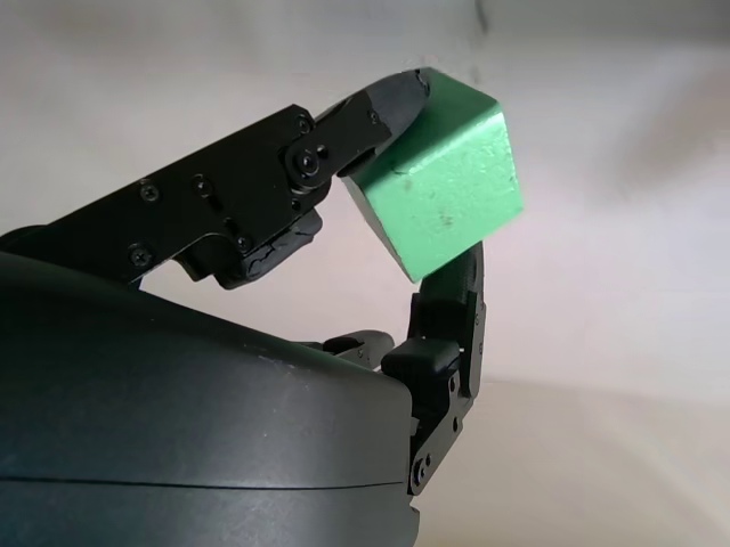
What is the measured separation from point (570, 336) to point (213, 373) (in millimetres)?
455

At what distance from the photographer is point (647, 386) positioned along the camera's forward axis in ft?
1.742

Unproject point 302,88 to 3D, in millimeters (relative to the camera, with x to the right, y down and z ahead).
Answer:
(-40, -103, 248)

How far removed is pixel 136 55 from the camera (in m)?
0.249

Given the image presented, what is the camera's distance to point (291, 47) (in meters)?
0.228

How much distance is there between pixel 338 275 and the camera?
40.8 centimetres

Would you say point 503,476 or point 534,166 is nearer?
point 534,166

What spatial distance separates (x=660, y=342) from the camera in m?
0.431

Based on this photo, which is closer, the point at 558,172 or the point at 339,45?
the point at 339,45

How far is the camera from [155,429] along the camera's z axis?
5.5 centimetres

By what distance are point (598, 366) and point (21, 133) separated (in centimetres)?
58.0

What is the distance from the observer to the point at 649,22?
0.188m

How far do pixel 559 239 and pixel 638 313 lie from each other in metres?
0.135

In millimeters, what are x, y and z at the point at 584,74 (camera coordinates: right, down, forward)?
(100, -96, 213)

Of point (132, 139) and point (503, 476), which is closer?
point (132, 139)

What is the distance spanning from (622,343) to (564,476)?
1.053 ft

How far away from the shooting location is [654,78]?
208mm

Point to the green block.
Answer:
[438, 171]
